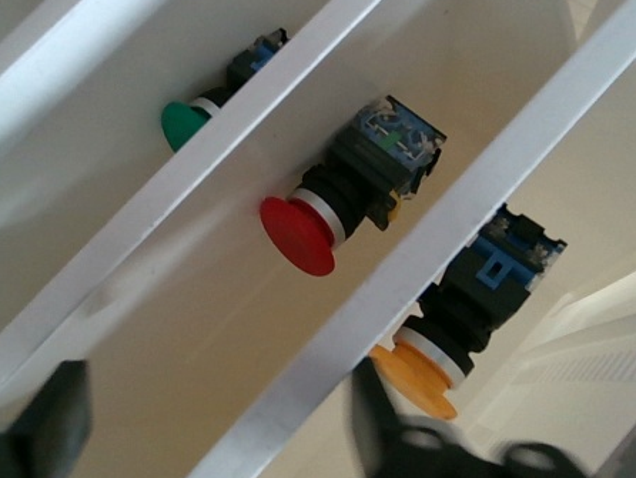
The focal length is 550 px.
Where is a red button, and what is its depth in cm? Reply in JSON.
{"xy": [298, 236], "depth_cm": 23.9}
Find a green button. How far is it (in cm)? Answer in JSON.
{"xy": [181, 124], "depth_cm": 26.2}
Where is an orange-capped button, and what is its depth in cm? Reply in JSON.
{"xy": [419, 365], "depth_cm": 21.2}
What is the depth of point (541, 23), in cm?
21.7
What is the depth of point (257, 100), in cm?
17.9
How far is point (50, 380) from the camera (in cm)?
13.9
